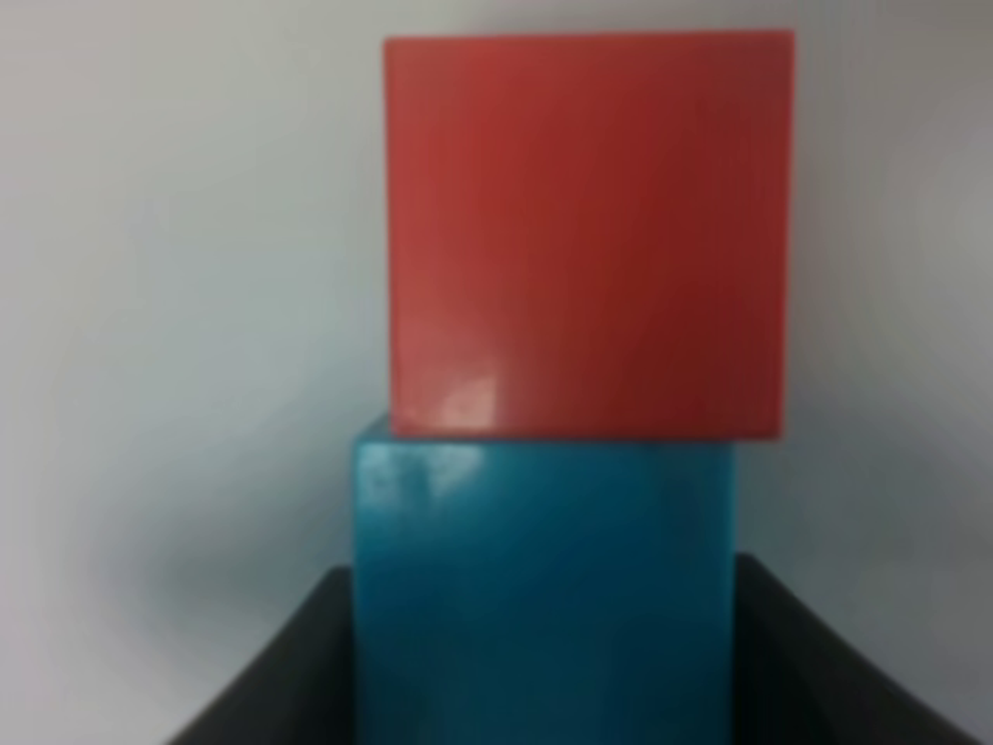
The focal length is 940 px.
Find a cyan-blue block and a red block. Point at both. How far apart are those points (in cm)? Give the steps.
Cyan-blue block: at (543, 582), depth ≈ 10.3 cm
Red block: at (591, 185), depth ≈ 9.7 cm
Difference in the image plane ≈ 4.2 cm
Depth difference = 10.3 − 9.7 = 0.6 cm
Total distance = √(difference in the image plane² + depth difference²) = √(4.2² + 0.6²) = 4.2 cm
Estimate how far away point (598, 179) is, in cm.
9.7
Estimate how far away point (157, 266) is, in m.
0.139
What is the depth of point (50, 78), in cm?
13.8
